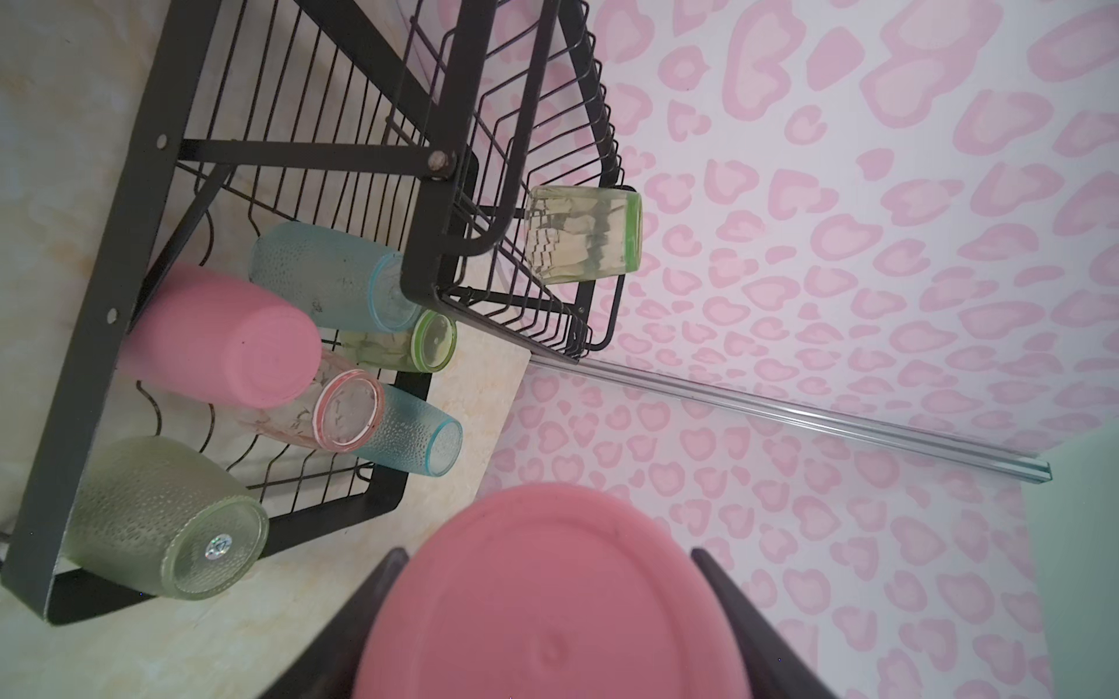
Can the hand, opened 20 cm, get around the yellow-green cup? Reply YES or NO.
YES
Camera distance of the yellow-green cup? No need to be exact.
32 cm
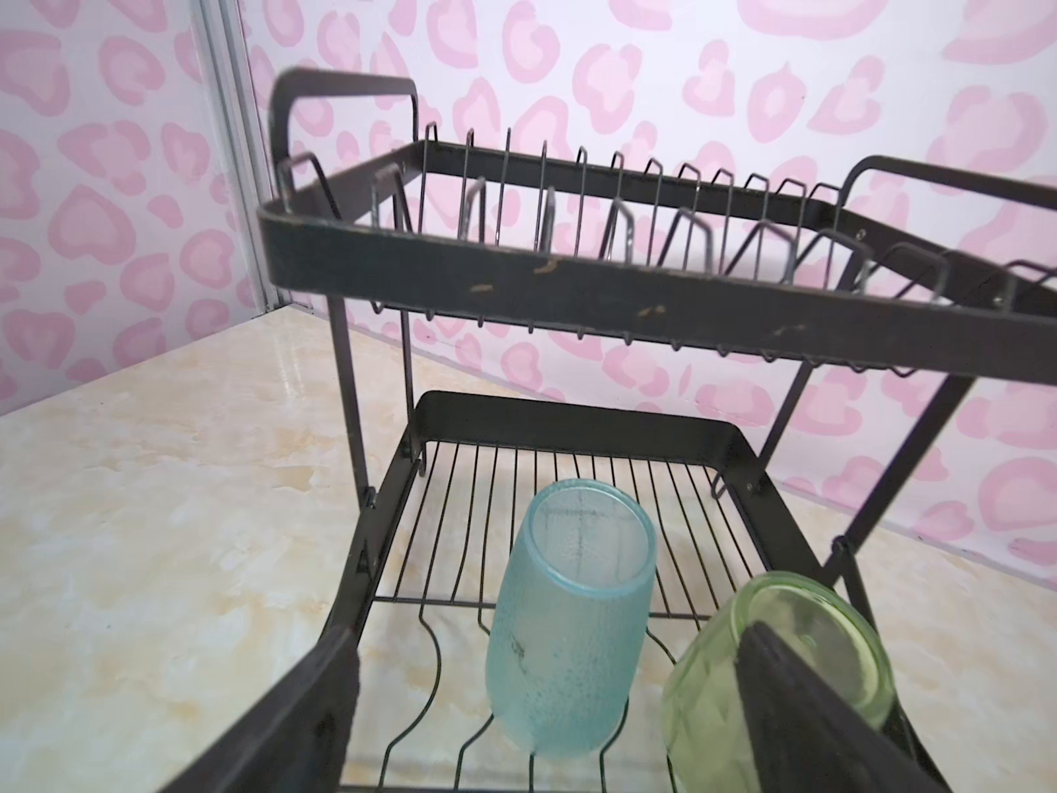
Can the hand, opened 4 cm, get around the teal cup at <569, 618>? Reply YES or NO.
NO
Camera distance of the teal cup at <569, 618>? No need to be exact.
17 cm
